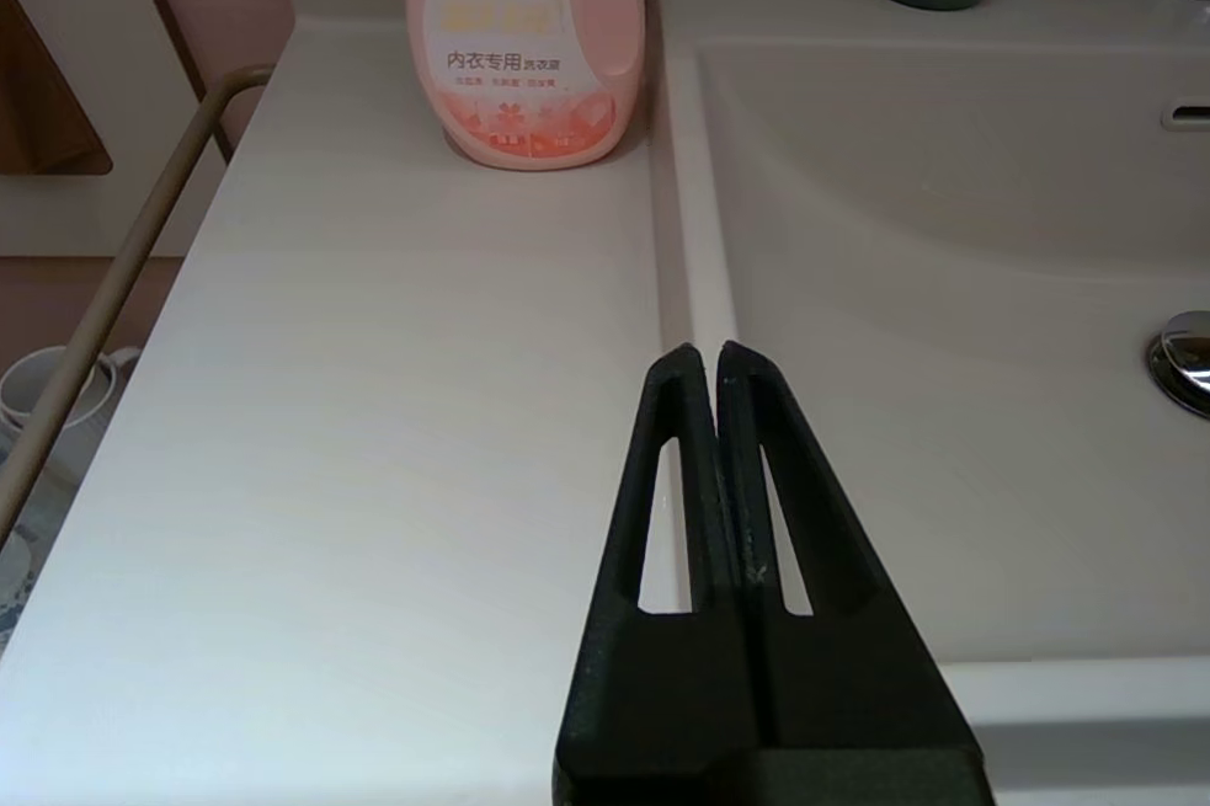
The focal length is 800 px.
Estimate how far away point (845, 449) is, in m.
0.393
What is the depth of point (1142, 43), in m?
0.446
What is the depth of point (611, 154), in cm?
46.4
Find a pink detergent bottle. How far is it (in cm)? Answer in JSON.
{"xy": [524, 19], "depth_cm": 38.0}
